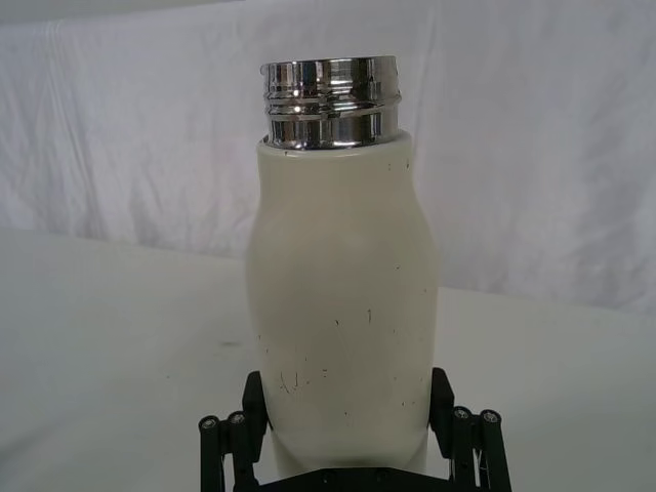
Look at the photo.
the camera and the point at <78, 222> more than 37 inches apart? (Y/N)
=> N
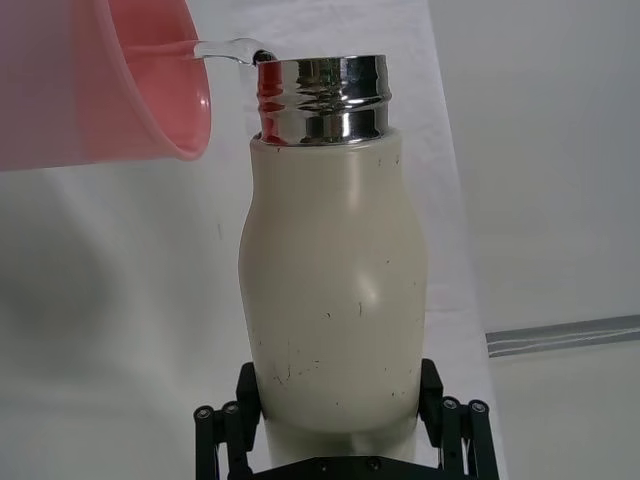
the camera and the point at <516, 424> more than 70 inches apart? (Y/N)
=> N
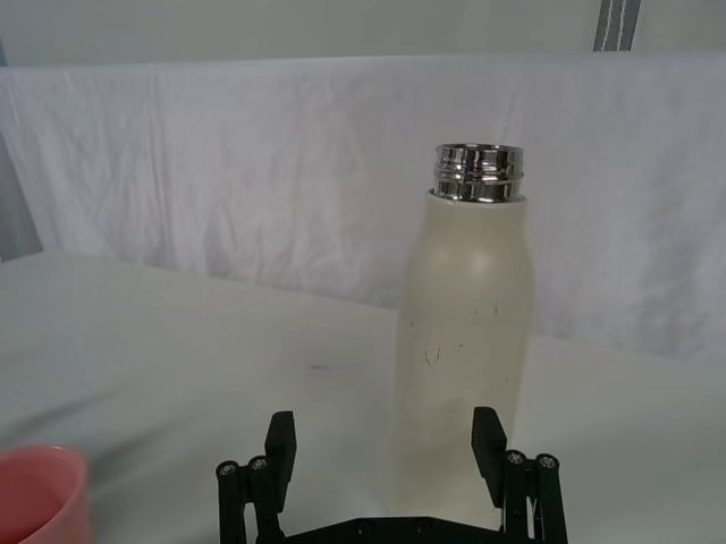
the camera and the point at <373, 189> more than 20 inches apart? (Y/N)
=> Y
